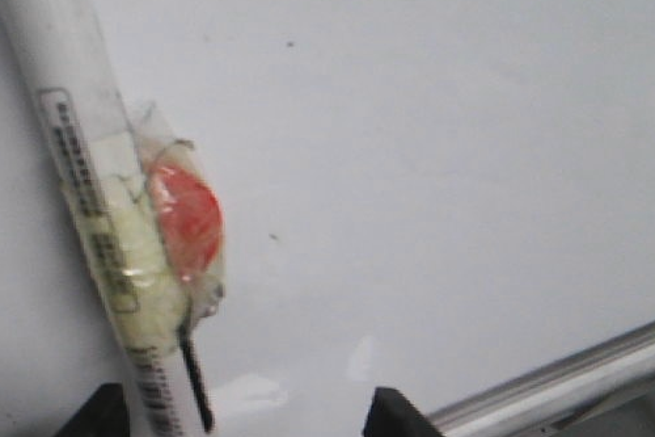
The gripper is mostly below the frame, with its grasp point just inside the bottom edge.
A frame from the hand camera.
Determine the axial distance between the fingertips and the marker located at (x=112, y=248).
0.019 m.

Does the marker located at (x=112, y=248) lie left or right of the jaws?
Left.

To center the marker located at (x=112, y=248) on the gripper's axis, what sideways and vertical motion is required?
0.026 m left, 0.028 m up.

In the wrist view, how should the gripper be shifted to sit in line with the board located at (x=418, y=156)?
0.045 m right, 0.035 m up.

